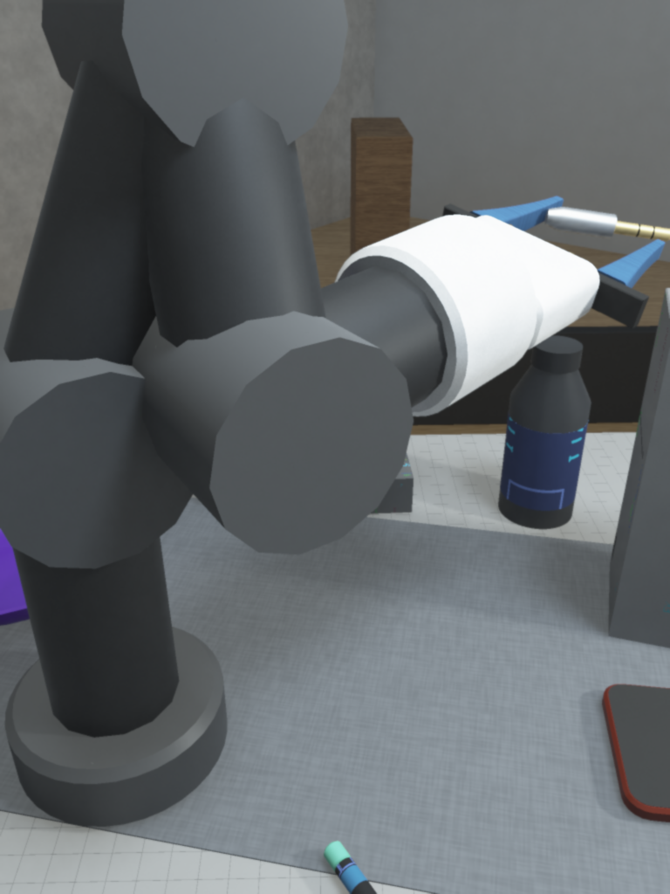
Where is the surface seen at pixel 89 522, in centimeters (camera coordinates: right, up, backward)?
(-8.5, -2.6, -28.0)

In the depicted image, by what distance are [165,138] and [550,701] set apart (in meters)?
0.318

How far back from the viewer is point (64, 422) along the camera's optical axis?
0.259m

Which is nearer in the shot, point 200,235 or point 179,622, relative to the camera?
point 200,235

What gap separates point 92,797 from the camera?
0.333 metres

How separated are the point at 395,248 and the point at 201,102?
93mm

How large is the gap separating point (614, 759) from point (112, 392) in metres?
0.280

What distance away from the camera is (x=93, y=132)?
0.254m

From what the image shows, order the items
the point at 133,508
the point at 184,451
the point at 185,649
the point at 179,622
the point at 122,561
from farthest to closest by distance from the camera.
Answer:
the point at 179,622
the point at 185,649
the point at 122,561
the point at 133,508
the point at 184,451

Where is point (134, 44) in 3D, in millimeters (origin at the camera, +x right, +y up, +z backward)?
(-56, 112, -224)

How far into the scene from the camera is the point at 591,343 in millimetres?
2044

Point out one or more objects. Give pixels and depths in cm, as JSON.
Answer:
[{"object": "plug", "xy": [599, 224], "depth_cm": 41.7}]

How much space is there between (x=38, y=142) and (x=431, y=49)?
195.4 centimetres

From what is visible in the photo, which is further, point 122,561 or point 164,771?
point 164,771

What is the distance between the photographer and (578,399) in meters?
0.501

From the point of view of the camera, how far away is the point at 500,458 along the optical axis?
2.038ft

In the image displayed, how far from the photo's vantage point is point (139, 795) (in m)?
0.338

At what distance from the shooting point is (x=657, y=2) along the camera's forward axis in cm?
310.3
